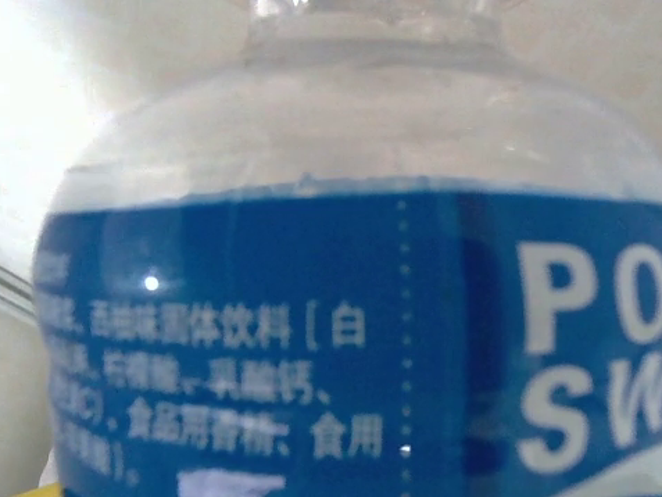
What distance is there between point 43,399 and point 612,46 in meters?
0.83

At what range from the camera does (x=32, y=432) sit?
78.1 cm

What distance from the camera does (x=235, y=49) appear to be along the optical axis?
1.344 ft

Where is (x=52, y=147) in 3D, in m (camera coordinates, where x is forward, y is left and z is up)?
(0.530, 0.261, 0.094)

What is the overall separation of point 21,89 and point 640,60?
484 mm

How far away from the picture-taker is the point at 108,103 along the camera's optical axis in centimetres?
47.3

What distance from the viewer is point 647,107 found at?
1.315 ft

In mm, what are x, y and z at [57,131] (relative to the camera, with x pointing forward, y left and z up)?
(510, 247, 106)

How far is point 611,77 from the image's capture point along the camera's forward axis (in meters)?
0.38

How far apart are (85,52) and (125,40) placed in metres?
0.04

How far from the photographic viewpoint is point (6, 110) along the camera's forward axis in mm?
497

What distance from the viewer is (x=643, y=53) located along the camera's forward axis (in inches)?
14.41

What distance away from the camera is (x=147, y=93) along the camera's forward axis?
45.8cm

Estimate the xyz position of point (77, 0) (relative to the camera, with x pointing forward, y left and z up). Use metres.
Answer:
(0.394, 0.176, 0.172)

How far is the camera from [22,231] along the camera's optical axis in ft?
2.20
